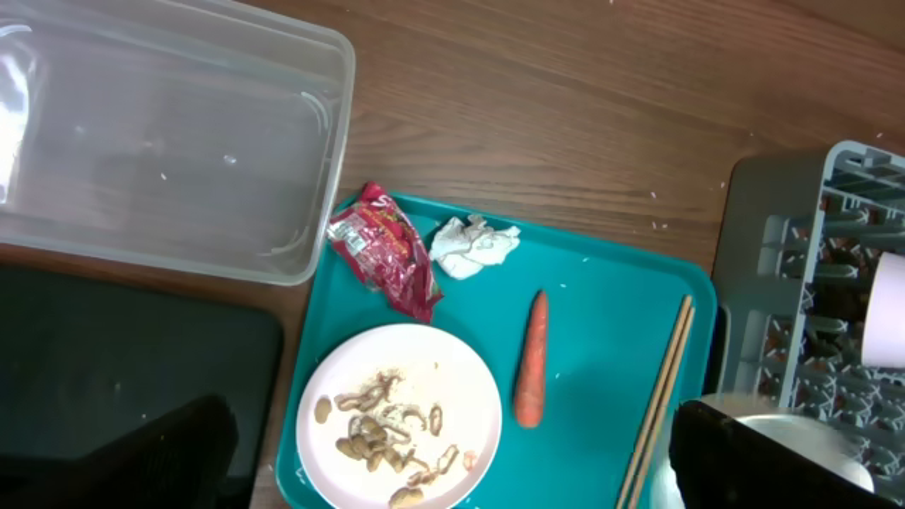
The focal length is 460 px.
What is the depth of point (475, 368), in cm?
43.3
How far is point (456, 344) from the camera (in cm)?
42.7
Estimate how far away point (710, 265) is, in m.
0.506
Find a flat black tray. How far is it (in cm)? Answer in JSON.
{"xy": [127, 369], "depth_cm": 38.6}
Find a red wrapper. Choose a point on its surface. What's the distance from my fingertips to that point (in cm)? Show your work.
Where the fingertips would meet: pixel (449, 418), depth ≈ 9.5 cm
Red wrapper: pixel (386, 248), depth ≈ 41.0 cm
Forward = object depth − fingertip depth = 41.0 − 9.5 = 31.5 cm
Right of the fingertips ≈ -5.9 cm
Down from the fingertips ≈ -4.0 cm
Straight-line distance = √(forward² + right² + down²) = √(31.5² + (-5.9)² + (-4.0)²) = 32.3 cm
